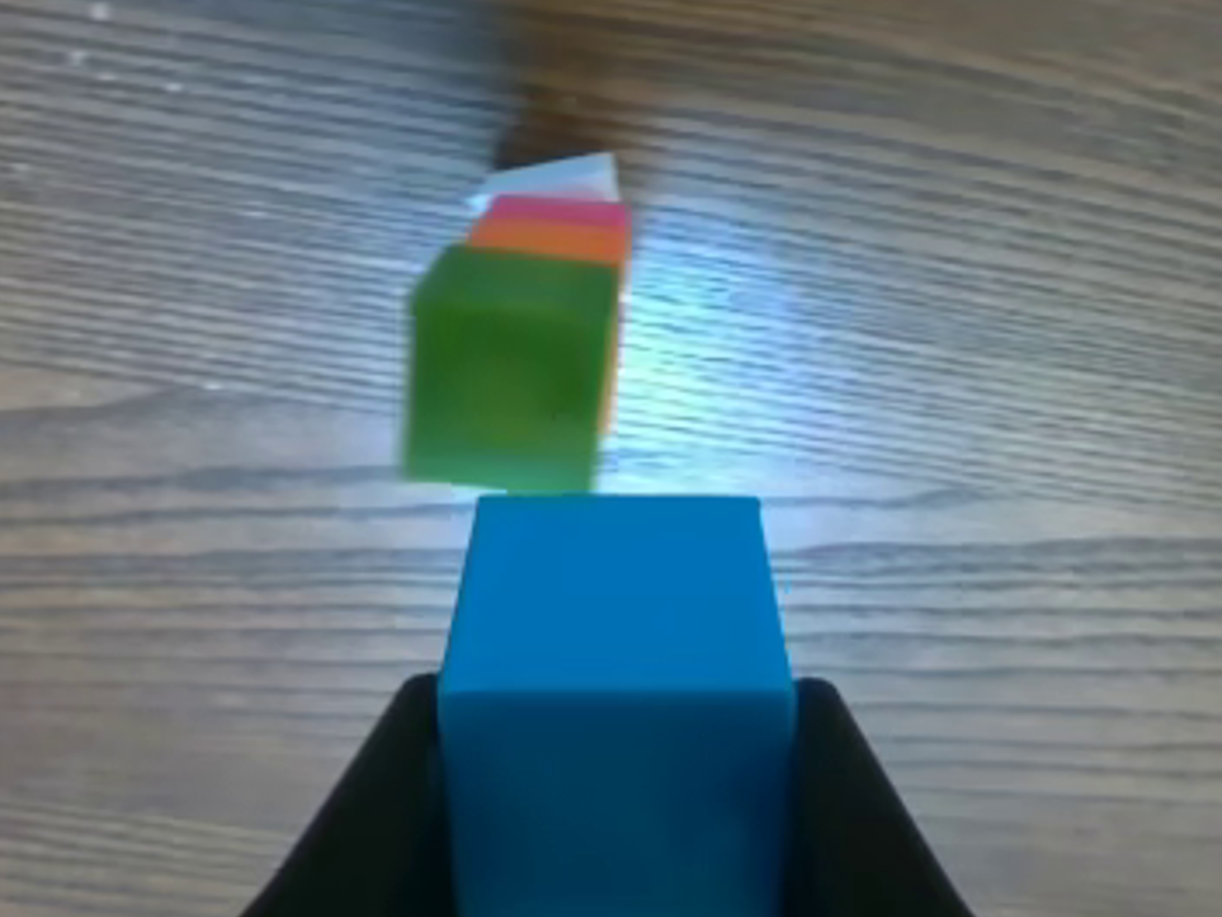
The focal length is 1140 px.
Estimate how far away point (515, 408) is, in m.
0.16
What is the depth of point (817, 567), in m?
0.26
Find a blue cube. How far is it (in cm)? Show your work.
Location: (612, 675)
Edge pixels: (439, 713), (793, 713)
Size in the image = 793 - 439 = 354 px
Physical size ~ 2.7 cm
Depth = focal length * physical size / size in the image = 1140 * 2.7 / 354 = 8.7 cm
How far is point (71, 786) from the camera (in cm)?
29.0
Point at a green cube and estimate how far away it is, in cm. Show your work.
Location: (515, 314)
Edge pixels: (411, 359), (610, 384)
Size in the image = sqrt((610 - 411)**2 + (384 - 359)**2) = 201 px
Physical size ~ 2.8 cm
Depth = focal length * physical size / size in the image = 1140 * 2.8 / 201 = 15.9 cm
